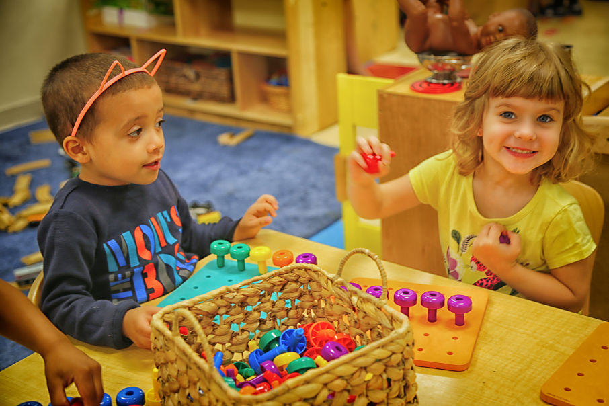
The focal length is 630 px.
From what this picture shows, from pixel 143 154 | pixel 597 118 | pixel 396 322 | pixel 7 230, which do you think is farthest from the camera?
pixel 7 230

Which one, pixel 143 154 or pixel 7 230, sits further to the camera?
pixel 7 230

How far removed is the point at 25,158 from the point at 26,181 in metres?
0.36

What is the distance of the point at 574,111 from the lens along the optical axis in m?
1.05

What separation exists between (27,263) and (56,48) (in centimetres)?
192

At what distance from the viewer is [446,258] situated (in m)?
1.24

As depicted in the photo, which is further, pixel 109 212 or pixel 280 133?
pixel 280 133

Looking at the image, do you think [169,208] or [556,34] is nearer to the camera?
[169,208]

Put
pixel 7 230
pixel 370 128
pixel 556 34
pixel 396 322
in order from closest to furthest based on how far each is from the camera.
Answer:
pixel 396 322 → pixel 370 128 → pixel 7 230 → pixel 556 34

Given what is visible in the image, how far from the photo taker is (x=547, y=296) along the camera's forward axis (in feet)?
3.37

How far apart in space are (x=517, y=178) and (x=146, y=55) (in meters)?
2.88

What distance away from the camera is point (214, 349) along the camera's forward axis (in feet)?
2.70

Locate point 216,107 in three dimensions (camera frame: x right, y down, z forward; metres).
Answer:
(-0.47, -0.51, 3.38)

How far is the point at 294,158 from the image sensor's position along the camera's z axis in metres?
2.90

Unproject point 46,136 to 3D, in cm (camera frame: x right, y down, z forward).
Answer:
(-135, -35, 328)

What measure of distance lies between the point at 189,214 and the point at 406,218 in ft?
1.95

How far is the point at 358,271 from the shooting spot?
1031 mm

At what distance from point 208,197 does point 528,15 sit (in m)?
1.53

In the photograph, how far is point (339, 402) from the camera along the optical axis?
633 millimetres

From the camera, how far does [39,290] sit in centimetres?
97

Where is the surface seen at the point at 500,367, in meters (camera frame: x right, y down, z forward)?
(0.25, 0.21, 0.81)

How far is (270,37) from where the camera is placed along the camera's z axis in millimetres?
3221

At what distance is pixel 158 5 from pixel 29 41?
2.41ft
